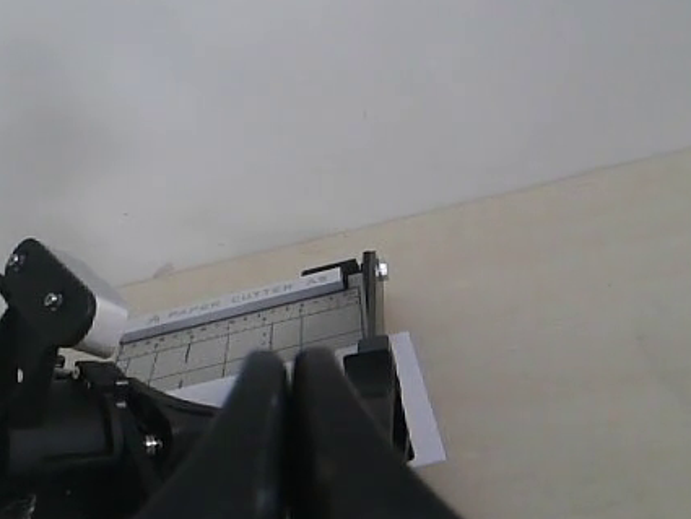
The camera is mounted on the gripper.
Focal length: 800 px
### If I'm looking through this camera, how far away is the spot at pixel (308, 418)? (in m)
0.10m

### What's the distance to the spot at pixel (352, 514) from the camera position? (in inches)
3in

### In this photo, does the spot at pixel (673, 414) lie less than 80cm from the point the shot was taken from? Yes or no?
yes

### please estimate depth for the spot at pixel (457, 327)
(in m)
0.54m

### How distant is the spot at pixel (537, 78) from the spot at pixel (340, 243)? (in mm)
206mm

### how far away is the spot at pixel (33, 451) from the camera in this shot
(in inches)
12in

